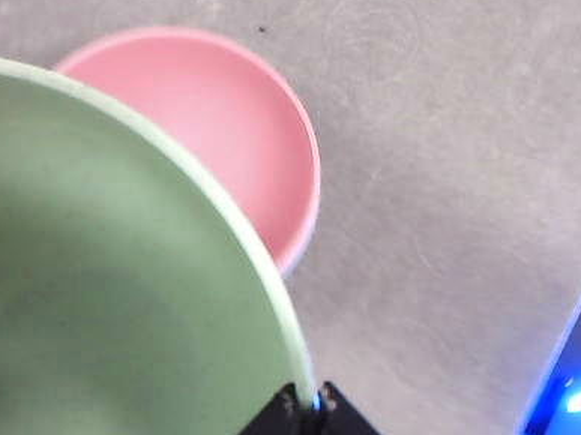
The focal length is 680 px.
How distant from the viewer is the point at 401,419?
1.277 feet

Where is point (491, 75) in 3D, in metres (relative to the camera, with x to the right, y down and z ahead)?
(0.129, -0.091, 0.444)

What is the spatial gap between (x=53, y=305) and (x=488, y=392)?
28.9 centimetres

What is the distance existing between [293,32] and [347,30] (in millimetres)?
35

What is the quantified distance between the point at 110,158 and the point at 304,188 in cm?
22.6

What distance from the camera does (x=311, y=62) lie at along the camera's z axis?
1.486 ft

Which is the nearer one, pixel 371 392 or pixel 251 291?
pixel 251 291

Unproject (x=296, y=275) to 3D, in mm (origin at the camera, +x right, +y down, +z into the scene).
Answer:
(4, 35, 415)

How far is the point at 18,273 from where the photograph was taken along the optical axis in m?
0.175

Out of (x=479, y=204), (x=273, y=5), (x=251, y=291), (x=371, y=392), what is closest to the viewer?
(x=251, y=291)

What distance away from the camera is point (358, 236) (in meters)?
0.420

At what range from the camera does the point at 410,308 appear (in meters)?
0.406

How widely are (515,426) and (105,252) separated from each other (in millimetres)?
300

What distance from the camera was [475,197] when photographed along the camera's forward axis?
42.2 cm

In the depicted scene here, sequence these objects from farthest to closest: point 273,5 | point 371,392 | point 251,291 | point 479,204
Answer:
1. point 273,5
2. point 479,204
3. point 371,392
4. point 251,291

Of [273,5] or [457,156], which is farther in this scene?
[273,5]

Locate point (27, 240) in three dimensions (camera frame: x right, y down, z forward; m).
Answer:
(-0.065, 0.006, 0.170)

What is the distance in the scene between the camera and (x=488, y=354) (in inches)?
15.61

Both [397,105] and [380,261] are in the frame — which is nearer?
[380,261]

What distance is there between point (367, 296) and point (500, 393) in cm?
9.6

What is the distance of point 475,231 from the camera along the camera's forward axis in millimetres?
416

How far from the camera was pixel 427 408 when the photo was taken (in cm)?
39.0

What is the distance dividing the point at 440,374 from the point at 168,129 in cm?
21.5
